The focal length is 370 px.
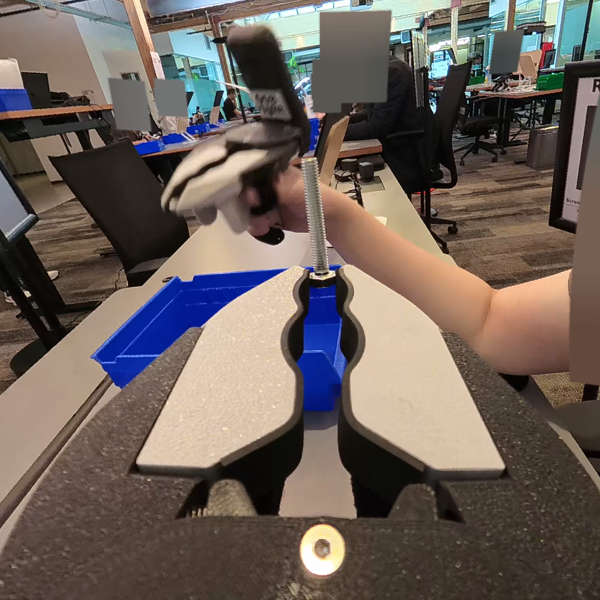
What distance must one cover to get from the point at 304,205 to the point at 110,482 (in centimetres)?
34.5

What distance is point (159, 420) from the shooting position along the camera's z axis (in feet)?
0.241

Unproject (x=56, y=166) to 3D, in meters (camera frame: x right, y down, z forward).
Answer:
(-0.774, -0.431, 1.233)

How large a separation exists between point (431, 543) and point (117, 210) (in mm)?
1532

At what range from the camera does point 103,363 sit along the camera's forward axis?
0.449 meters

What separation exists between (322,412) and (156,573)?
1.345 feet

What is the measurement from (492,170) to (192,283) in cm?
421.0

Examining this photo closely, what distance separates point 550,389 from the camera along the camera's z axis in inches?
49.65

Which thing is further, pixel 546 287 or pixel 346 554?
pixel 546 287

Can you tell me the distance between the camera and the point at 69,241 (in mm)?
4147

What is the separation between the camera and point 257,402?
76mm

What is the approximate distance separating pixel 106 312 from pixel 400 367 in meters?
0.822

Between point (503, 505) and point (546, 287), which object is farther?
point (546, 287)

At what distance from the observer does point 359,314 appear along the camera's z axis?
0.101 meters

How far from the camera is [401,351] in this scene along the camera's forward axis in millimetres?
88

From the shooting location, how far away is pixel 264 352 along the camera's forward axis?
8.9cm

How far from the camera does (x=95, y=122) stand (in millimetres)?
2664

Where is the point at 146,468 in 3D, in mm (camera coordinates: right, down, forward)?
(-26, 29, 66)

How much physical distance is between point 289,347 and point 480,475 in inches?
1.95

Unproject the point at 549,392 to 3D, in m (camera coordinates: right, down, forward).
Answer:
(0.899, 0.330, 1.251)
